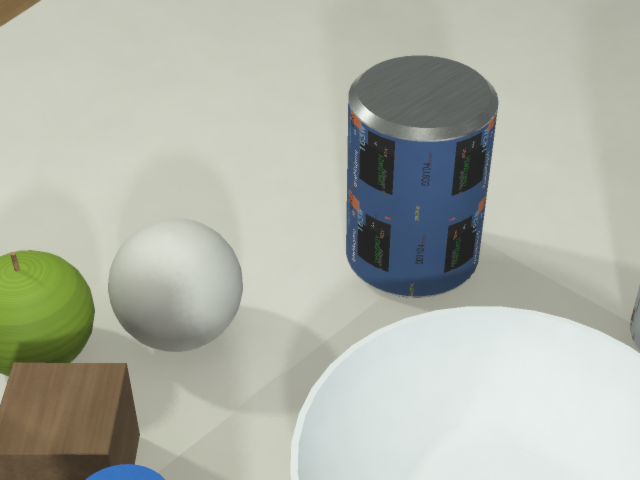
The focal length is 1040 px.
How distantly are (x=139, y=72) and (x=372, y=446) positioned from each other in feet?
1.23

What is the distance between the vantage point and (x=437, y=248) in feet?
1.74

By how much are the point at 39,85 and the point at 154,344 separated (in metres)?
0.29

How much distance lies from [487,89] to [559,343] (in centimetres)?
12.8

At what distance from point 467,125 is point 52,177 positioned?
11.05 inches

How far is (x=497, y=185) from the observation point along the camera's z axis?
0.64 metres

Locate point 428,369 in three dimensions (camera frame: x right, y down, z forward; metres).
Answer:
(0.051, 0.061, 0.491)

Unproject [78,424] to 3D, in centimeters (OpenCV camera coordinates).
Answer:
(-10.0, 7.6, 43.0)

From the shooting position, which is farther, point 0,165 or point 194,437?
point 0,165

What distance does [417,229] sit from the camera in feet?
1.71

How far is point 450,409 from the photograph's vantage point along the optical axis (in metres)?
0.49

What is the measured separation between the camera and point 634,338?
1.718 feet

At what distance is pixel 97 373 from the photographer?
45.1cm

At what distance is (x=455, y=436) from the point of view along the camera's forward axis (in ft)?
1.58

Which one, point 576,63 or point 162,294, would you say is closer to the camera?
point 162,294

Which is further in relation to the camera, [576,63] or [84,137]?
[576,63]

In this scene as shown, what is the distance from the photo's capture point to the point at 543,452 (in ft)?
1.56
